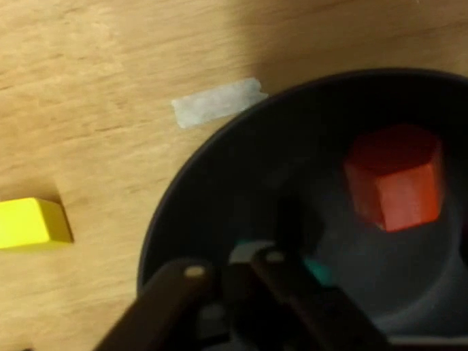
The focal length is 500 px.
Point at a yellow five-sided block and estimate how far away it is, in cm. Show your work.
Location: (25, 226)
Edges: (21, 199), (26, 249)
Span in the image = √((26 − 21)² + (249 − 199)²) = 50 px
Real span ≈ 2.3 cm
Distance = focal length × real span / span in the image = 500 × 2.3 / 50 = 23.0 cm
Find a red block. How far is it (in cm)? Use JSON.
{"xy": [394, 166], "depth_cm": 18.3}
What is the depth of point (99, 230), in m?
0.24
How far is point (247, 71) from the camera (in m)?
0.21
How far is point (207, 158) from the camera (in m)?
0.17
